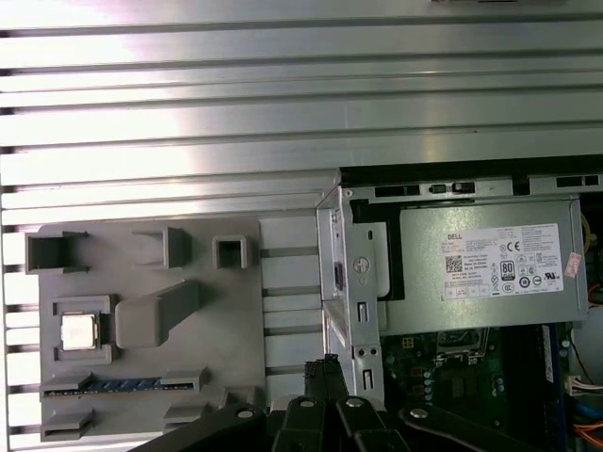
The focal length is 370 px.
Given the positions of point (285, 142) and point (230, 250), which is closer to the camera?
point (230, 250)

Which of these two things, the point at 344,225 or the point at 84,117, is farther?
the point at 84,117

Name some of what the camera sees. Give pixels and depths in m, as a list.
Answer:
- memory stick (123,384): 0.354 m
- slatted metal table (189,94): 0.386 m
- grey power supply (490,273): 0.231 m

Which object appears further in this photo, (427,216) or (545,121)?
(545,121)

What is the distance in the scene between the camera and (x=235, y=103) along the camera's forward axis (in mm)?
388

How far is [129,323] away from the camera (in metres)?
0.231

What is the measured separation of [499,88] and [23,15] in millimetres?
508

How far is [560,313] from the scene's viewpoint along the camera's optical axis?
0.232 metres

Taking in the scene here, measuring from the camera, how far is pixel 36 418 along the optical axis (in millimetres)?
367

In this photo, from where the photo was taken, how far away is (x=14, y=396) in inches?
14.46

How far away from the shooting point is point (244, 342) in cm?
37.4

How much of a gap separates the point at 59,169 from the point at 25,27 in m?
0.152

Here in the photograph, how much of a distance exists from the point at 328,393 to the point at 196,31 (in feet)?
1.279

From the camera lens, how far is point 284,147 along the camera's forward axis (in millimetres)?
388

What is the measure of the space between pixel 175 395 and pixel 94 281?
13.9 cm

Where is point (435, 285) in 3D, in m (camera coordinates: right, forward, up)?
(0.082, 0.229, -0.034)

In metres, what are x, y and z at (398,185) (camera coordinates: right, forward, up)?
(0.057, 0.220, 0.026)

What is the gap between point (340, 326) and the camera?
0.865ft
